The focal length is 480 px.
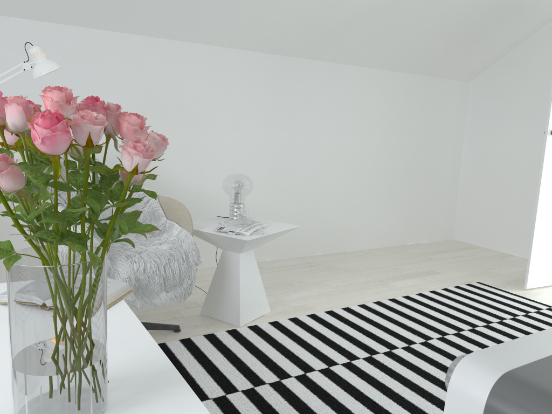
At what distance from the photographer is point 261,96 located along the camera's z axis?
11.9ft

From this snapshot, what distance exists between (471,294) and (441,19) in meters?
2.10

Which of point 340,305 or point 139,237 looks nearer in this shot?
point 139,237

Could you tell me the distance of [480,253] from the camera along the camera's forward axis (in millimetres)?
4494

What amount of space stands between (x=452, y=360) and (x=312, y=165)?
2.07 m

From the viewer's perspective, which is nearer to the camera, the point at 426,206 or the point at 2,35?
the point at 2,35

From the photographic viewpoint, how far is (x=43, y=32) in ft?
9.27

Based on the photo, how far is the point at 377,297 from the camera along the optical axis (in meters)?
3.15

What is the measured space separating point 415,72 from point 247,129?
1.80 m

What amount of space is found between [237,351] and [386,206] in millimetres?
2615

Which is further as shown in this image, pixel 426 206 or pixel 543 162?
pixel 426 206

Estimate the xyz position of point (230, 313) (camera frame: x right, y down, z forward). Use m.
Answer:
(-0.25, 0.58, 2.61)

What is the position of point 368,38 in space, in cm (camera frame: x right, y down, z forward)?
(72, -131, 372)

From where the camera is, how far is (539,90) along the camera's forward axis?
4.22 m

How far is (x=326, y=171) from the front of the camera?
407 centimetres

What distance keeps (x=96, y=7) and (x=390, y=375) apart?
257 centimetres

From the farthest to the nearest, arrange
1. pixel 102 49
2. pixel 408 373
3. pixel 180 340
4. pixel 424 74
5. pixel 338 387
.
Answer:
pixel 424 74 > pixel 102 49 > pixel 180 340 > pixel 408 373 > pixel 338 387

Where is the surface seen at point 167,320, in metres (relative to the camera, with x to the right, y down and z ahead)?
(-0.59, 0.62, 2.62)

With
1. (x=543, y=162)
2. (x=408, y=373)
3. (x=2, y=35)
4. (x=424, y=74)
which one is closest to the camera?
(x=408, y=373)

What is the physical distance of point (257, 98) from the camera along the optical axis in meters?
3.62

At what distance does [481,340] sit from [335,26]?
2.33m

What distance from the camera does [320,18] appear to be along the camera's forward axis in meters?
3.37

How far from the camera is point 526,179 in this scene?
4.35 metres
